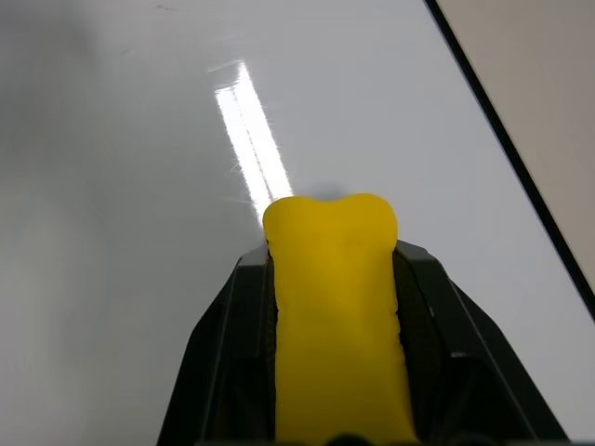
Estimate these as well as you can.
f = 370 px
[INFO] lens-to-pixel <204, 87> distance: 12 cm.
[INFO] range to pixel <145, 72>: 12 cm.
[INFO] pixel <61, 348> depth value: 10 cm.
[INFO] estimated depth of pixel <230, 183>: 12 cm.
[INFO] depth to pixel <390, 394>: 7 cm.
